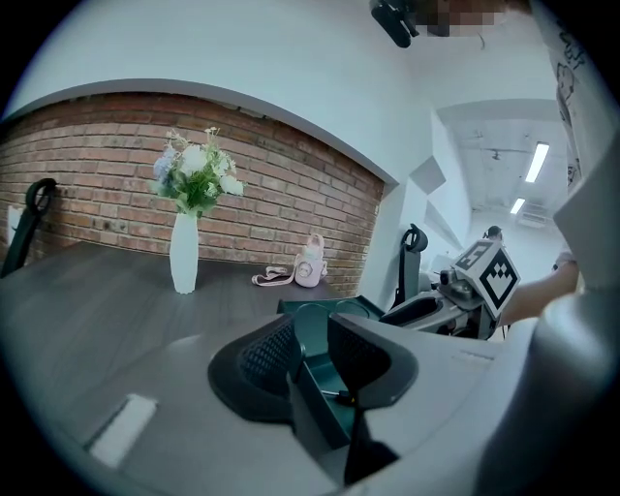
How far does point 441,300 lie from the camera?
0.525 feet

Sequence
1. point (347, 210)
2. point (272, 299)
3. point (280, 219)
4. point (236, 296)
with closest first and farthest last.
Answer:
point (236, 296), point (272, 299), point (280, 219), point (347, 210)

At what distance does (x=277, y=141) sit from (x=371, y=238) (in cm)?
87.2

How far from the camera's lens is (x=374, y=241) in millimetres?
1020

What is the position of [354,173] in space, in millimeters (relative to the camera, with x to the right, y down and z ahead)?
(259, -439, 830)

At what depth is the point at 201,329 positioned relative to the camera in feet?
0.749

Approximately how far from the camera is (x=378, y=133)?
681 millimetres

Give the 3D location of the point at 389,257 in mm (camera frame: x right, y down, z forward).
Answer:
(522, 81, 910)

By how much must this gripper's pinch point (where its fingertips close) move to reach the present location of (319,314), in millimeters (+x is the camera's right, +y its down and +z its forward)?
(7, 94, 183)

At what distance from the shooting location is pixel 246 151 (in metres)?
0.528

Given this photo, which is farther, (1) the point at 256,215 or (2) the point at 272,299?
(1) the point at 256,215

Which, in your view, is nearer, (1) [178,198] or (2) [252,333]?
(2) [252,333]

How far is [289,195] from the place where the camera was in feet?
2.207

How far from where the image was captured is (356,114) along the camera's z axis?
58.4cm

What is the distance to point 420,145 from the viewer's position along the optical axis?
735 mm

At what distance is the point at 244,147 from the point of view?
1.704 feet

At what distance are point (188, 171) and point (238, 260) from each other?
18.14 inches

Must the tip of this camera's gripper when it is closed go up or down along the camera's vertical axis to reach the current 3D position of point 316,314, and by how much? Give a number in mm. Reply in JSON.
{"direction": "down", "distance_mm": 93}

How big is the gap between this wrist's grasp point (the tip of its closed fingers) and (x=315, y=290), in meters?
0.459

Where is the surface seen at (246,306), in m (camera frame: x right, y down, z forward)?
(-0.173, 0.163, 0.352)

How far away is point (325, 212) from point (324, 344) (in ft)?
2.232

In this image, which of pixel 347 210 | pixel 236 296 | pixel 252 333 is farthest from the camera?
pixel 347 210

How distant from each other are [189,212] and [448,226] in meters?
2.676

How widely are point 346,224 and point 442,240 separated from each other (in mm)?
2351

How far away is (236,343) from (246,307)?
33.7 centimetres

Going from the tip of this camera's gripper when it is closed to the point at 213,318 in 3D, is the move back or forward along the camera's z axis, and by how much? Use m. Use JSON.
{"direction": "forward", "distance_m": 0.162}

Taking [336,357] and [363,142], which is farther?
[363,142]
